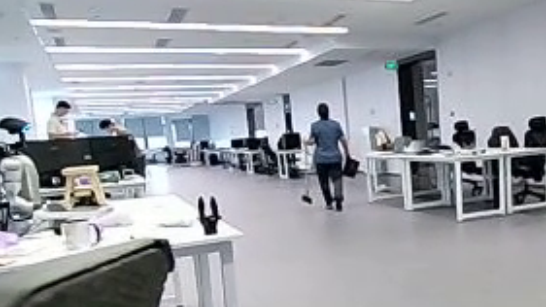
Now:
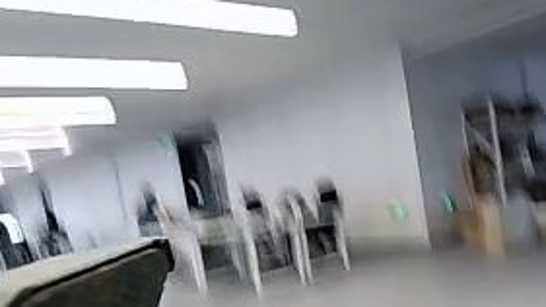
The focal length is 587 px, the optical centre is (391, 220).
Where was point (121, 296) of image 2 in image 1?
on the gripper
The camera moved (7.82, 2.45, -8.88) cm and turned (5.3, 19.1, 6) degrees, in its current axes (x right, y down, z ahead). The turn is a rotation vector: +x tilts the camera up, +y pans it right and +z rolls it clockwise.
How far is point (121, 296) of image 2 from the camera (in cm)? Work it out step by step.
Match in image 1: it moves with the camera, so can't triangulate
Estimated depth ~ 8.4 cm
